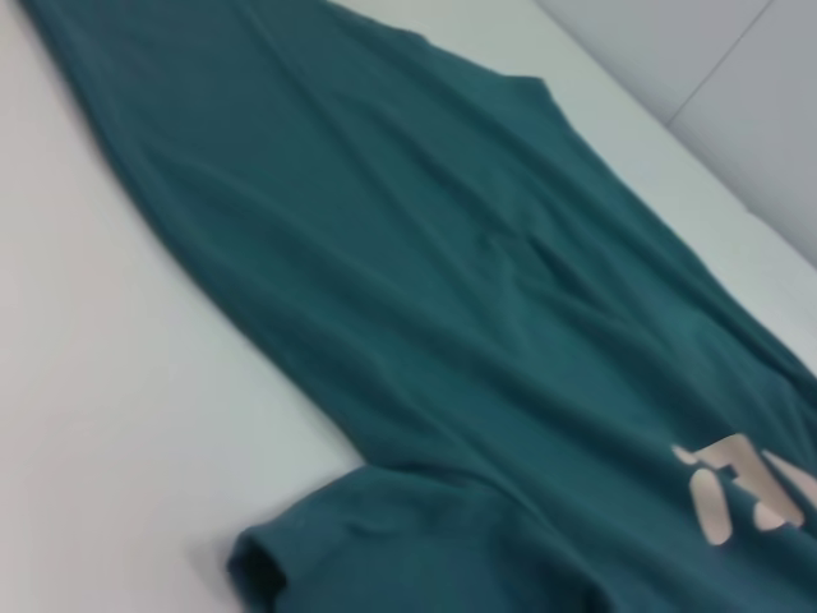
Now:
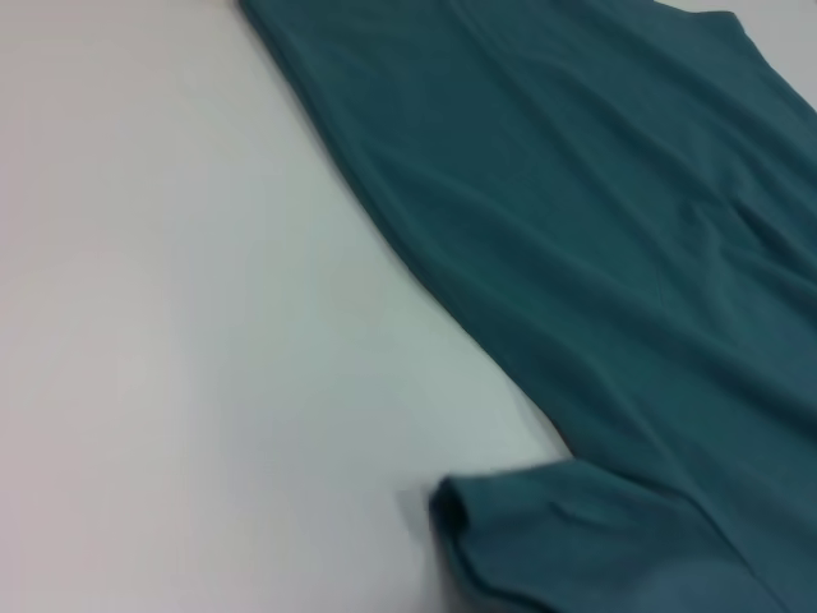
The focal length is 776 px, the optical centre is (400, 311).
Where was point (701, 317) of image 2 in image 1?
[489, 335]
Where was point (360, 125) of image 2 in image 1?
[140, 121]
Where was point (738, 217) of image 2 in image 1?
[532, 250]
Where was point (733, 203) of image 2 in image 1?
[528, 238]
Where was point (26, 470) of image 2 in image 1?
out of view
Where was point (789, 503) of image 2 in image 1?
[560, 511]
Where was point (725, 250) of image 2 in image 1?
[518, 279]
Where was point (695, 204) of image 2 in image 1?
[492, 236]
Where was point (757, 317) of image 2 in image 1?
[544, 340]
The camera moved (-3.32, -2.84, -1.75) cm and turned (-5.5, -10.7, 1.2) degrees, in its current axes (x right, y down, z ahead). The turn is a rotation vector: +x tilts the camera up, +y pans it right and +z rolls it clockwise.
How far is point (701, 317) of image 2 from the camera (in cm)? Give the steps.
In image 1: (489, 335)
Lens distortion: small
Corrected for the turn = (489, 335) rotated by (5.5, 10.7, -1.2) degrees = (641, 256)
Disparity in y = 256 - 317 = -61 px
Pixels from centre = 256 - 311 = -55 px
Depth = (focal length * move down - pixels from centre * move ahead) / disparity = (776 * (-2.84) - (-55) * (-1.75)) / (-61) = (-2203.84 - 96.25) / (-61) = -2300.09 / (-61) = 37.7 cm
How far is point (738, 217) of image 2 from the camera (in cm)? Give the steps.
In image 1: (532, 250)
Lens distortion: small
Corrected for the turn = (532, 250) rotated by (5.5, 10.7, -1.2) degrees = (689, 164)
Disparity in y = 164 - 217 = -53 px
Pixels from centre = 164 - 311 = -147 px
Depth = (focal length * move down - pixels from centre * move ahead) / disparity = (776 * (-2.84) - (-147) * (-1.75)) / (-53) = (-2203.84 - 257.25) / (-53) = -2461.09 / (-53) = 46.4 cm
